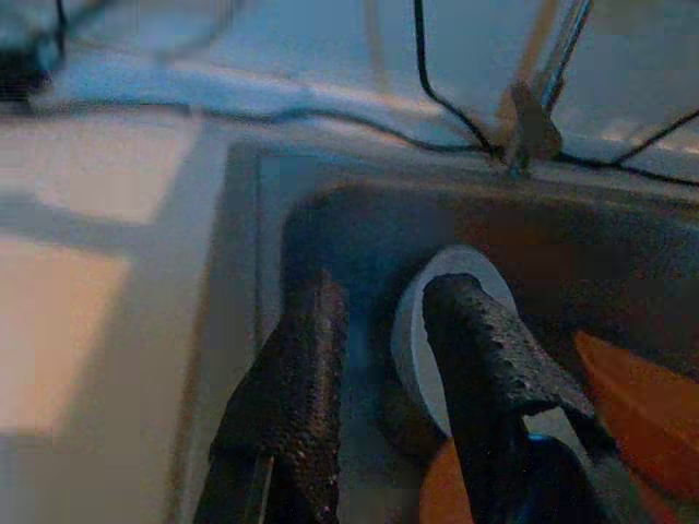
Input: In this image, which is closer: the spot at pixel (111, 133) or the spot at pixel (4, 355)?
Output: The spot at pixel (4, 355) is closer.
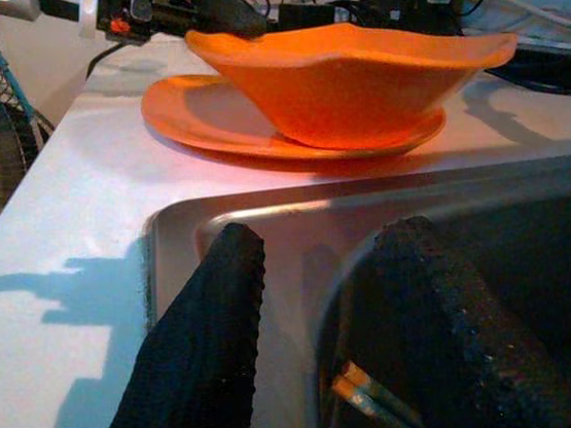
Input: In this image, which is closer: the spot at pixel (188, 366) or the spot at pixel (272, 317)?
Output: The spot at pixel (188, 366) is closer.
